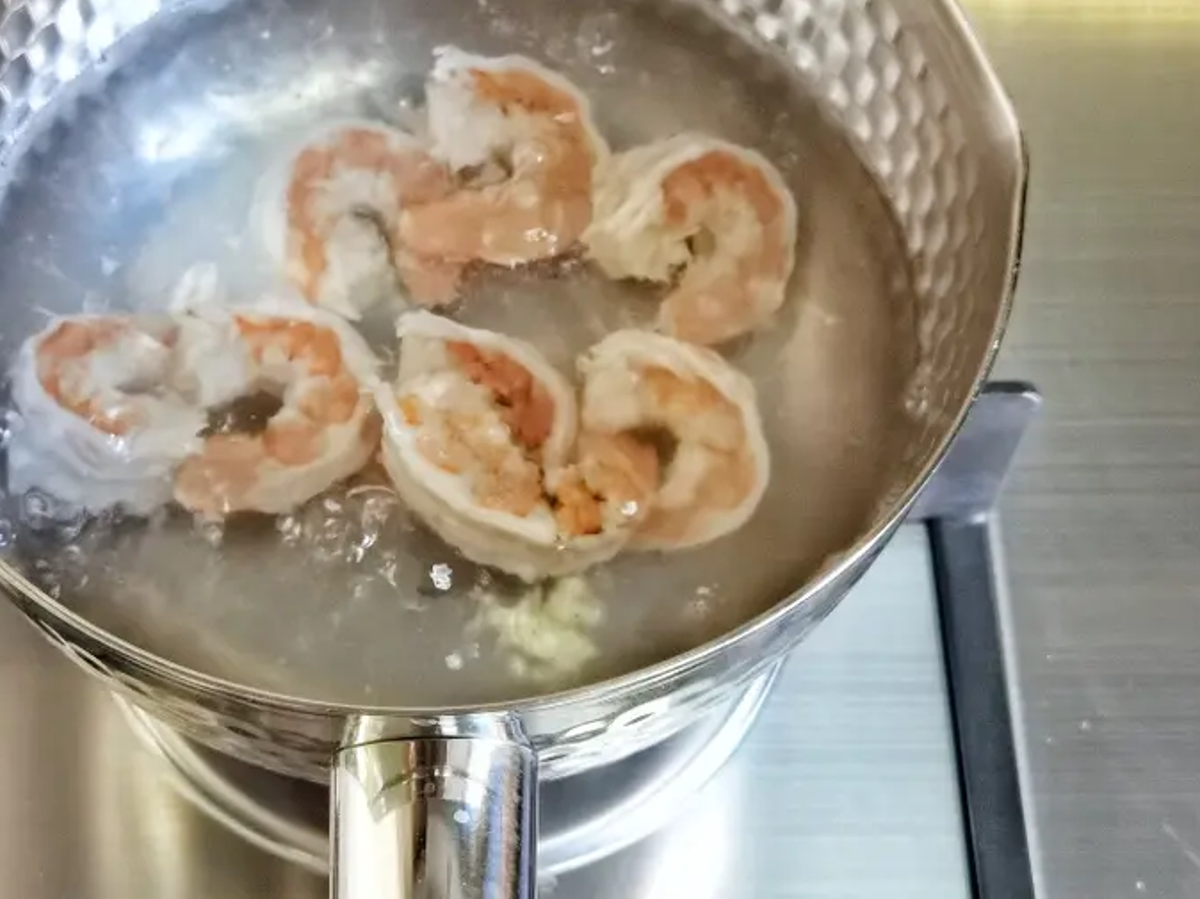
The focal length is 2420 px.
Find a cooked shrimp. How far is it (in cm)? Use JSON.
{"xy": [494, 453], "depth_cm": 40.6}
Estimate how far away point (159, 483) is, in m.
0.411
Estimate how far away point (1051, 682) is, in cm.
40.5
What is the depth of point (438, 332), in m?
0.421
